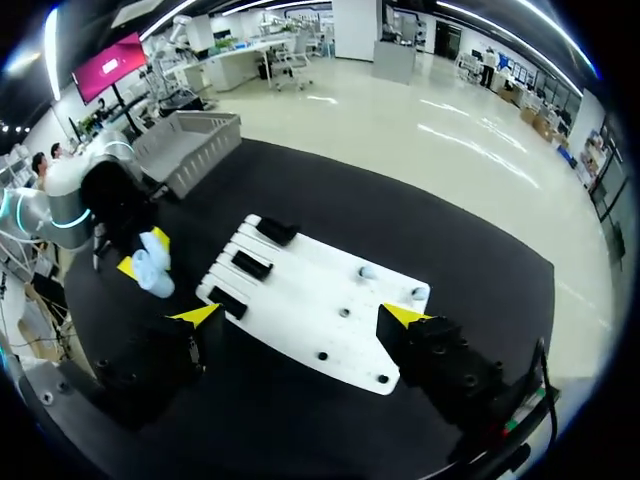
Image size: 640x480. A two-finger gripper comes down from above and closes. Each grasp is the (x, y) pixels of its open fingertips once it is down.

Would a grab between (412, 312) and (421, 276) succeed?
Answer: Yes

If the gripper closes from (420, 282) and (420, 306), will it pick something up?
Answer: Yes

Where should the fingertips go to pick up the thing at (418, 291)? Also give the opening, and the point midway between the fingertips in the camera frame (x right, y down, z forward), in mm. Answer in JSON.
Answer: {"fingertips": [[416, 305], [422, 284]], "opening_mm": 31, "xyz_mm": [146, 80, 242]}

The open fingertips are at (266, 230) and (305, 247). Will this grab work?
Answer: No

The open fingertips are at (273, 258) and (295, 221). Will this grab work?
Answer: Yes

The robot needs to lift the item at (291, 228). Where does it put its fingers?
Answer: [[272, 215], [291, 258]]

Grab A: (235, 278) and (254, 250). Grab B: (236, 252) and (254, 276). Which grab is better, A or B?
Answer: A

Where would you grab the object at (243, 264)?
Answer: [[247, 282], [263, 257]]

